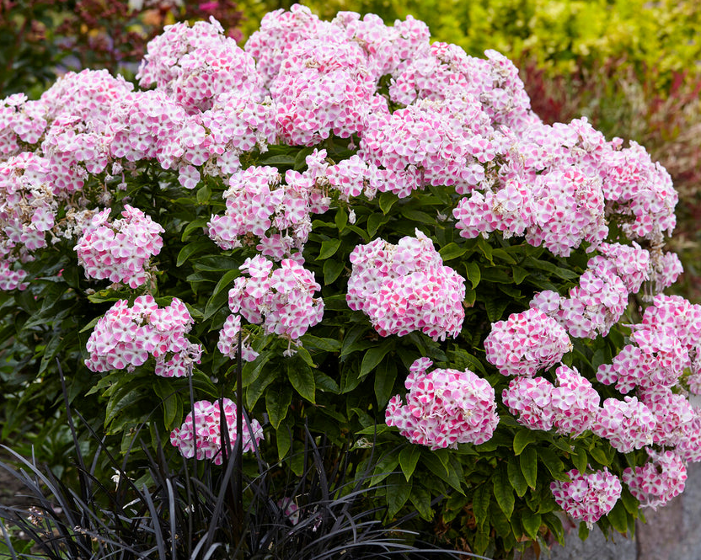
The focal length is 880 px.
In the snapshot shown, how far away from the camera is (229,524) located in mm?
2298

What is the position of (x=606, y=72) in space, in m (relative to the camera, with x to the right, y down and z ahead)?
(1.67, -1.36, 5.76)

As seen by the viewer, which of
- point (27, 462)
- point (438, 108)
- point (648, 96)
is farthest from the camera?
point (648, 96)

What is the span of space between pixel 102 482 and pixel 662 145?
3703 millimetres

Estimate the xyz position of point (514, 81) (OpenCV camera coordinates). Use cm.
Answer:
(60, -73, 324)

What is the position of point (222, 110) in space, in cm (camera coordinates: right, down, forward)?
(-40, -53, 273)

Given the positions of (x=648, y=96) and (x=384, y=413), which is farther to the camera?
(x=648, y=96)

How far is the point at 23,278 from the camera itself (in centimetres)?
291

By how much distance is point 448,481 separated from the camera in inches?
98.0

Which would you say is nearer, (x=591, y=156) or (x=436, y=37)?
(x=591, y=156)

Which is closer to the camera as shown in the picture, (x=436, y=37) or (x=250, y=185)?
(x=250, y=185)

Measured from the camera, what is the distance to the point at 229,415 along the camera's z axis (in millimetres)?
2551

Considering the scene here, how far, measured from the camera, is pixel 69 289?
2.88 m

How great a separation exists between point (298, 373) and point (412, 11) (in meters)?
4.06

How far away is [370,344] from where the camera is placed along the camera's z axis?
102 inches

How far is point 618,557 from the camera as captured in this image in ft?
11.9

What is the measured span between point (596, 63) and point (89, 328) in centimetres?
438

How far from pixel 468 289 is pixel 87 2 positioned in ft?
10.5

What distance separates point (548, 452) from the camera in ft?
8.65

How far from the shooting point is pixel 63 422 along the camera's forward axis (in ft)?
10.2

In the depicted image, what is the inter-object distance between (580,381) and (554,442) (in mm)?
193

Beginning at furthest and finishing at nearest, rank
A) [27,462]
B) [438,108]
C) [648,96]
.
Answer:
[648,96] → [438,108] → [27,462]

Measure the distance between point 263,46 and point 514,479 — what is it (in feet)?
5.85
